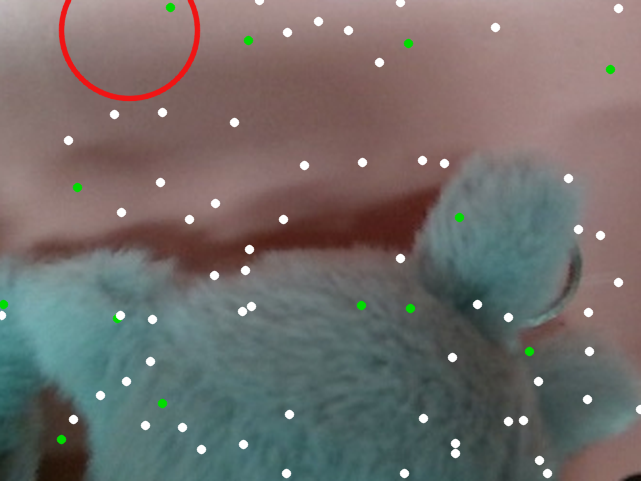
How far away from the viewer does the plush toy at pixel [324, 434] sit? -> 0.091 metres
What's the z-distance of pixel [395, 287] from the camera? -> 0.104 metres
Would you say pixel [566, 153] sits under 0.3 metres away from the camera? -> yes
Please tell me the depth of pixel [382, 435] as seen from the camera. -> 0.091 metres
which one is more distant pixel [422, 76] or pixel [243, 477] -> pixel [422, 76]
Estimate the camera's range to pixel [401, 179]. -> 0.144 metres
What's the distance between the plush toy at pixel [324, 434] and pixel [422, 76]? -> 0.072 metres
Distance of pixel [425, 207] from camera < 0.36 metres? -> yes
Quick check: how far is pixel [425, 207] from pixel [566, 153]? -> 0.029 metres
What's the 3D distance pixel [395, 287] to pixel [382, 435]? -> 0.022 metres
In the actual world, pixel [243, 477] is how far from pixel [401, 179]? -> 0.071 metres
